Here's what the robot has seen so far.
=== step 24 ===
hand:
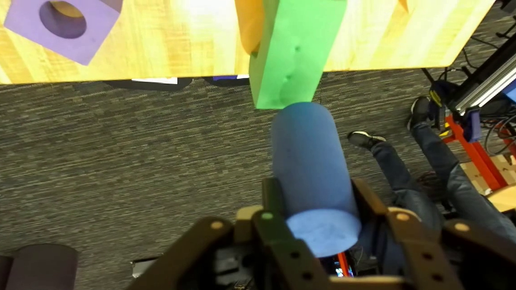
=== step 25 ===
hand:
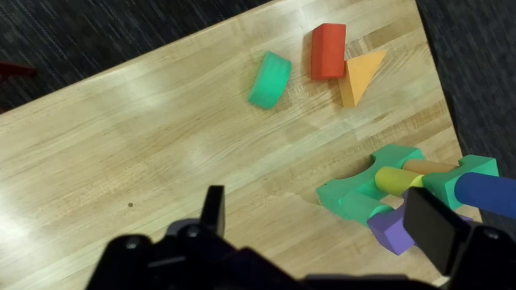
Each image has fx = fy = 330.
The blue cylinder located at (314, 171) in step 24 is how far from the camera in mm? 157mm
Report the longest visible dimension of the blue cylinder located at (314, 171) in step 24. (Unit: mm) 86mm
